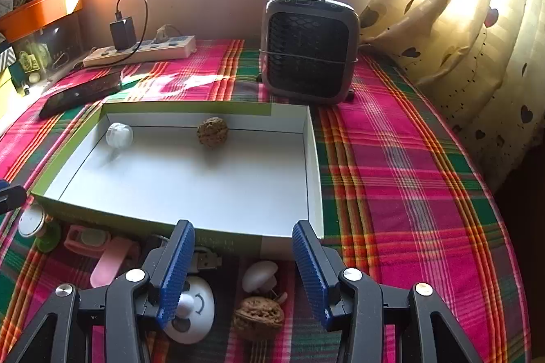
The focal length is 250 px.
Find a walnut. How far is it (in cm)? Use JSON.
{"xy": [212, 131], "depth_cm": 23.5}
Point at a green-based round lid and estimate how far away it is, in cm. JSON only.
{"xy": [32, 222], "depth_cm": 15.2}
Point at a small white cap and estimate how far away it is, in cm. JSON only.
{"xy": [119, 134], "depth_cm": 24.1}
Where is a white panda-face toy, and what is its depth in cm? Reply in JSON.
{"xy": [192, 310], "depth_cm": 12.4}
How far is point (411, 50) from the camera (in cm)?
40.8
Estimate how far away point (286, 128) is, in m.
0.260
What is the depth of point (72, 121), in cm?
30.8
